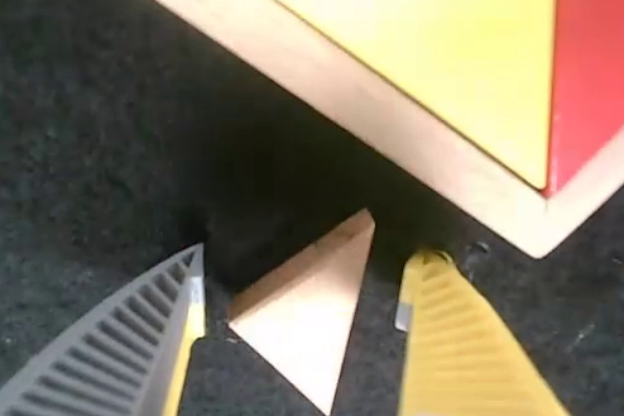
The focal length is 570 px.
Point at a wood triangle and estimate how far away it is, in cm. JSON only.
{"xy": [305, 314], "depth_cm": 11.8}
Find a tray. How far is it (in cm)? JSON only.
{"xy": [355, 87], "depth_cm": 9.4}
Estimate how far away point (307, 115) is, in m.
0.103
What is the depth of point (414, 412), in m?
0.080
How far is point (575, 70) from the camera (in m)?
0.094
